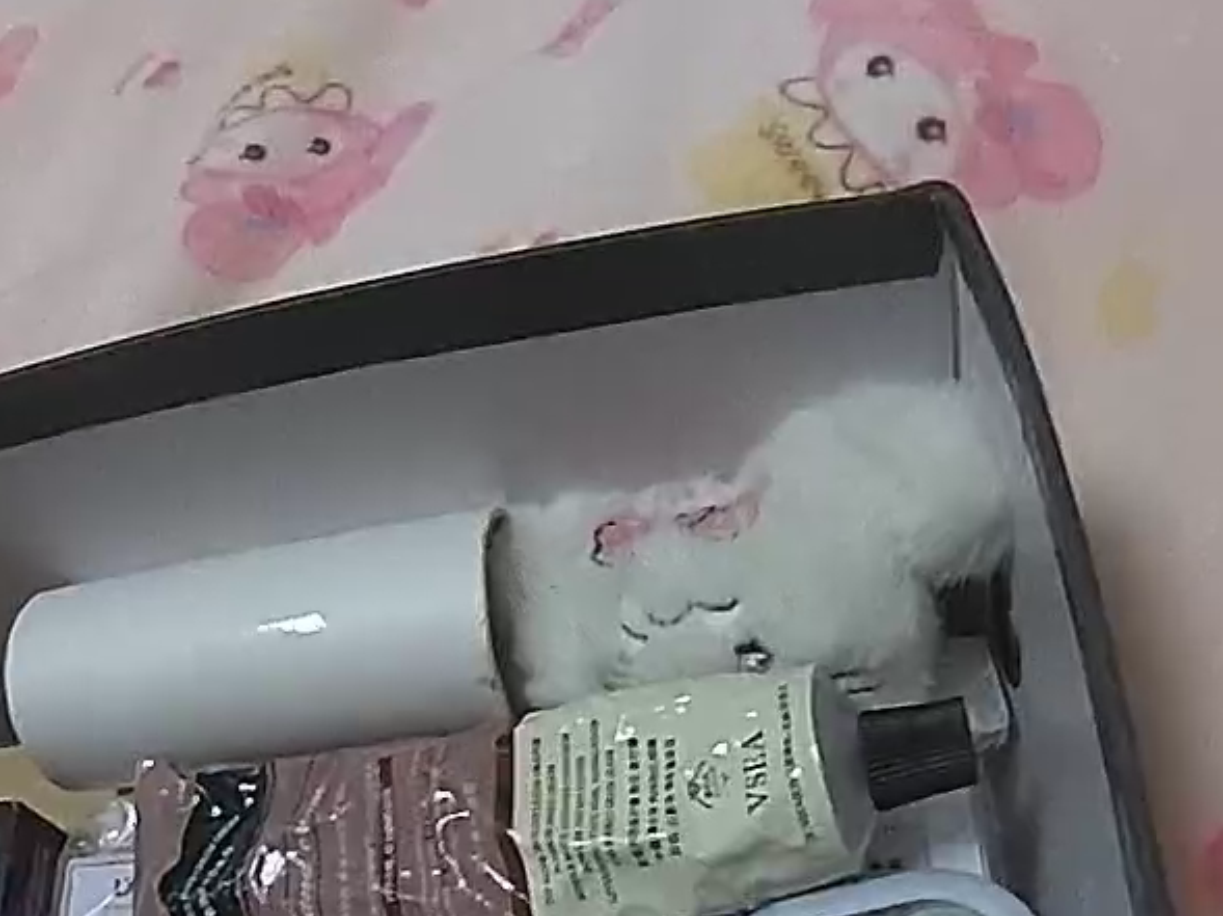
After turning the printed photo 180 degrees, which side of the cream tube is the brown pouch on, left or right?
right
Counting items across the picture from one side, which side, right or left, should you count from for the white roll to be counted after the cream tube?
right
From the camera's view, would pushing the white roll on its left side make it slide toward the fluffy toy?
yes
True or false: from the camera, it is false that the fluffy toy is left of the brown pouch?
true
